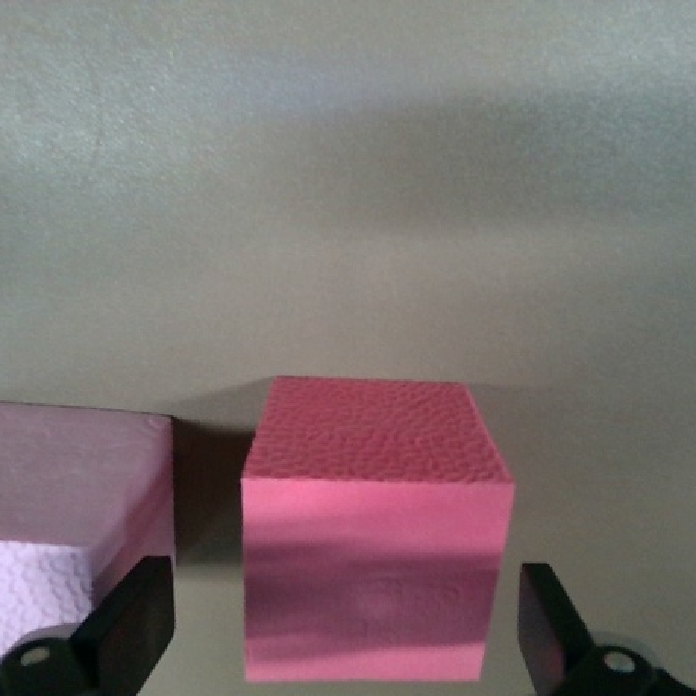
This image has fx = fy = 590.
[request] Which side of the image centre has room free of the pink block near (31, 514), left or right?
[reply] right
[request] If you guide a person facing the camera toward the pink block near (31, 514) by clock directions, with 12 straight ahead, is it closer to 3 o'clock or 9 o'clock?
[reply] 3 o'clock
